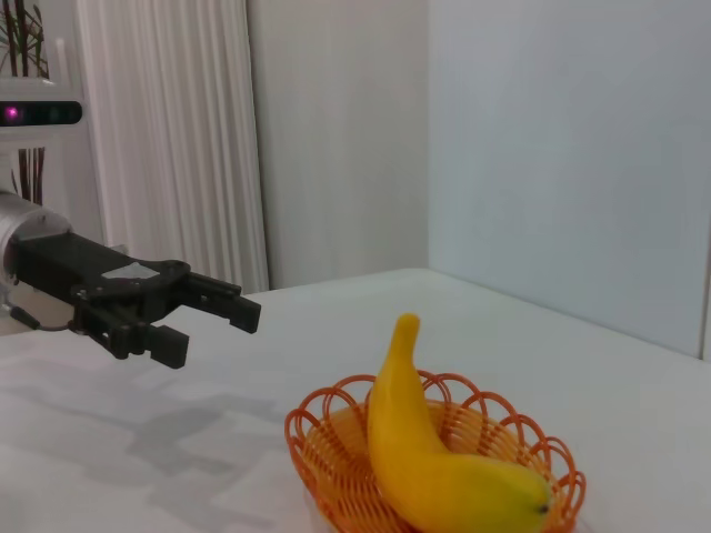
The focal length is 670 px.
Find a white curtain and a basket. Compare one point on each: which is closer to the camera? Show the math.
White curtain: at (168, 133), depth ≈ 164.3 cm
Basket: at (328, 445), depth ≈ 39.4 cm
Depths: 39.4 < 164.3
Answer: basket
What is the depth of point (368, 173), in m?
1.304
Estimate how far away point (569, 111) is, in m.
0.699
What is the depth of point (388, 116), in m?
1.208
